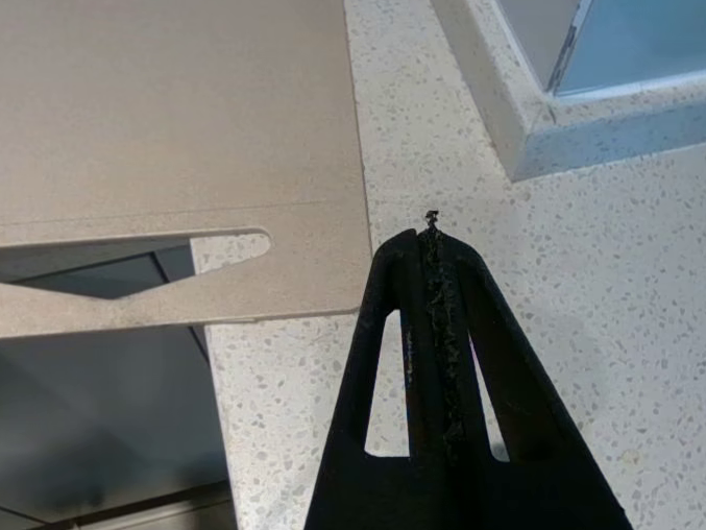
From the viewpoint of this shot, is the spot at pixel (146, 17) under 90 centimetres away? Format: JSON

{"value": true}

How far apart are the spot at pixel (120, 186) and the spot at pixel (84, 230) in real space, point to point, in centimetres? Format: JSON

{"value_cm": 3.0}

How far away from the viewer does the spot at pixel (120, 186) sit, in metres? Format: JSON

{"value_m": 0.350}

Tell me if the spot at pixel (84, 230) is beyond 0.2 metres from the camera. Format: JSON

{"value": true}

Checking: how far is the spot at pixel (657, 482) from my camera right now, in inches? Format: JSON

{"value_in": 11.4}

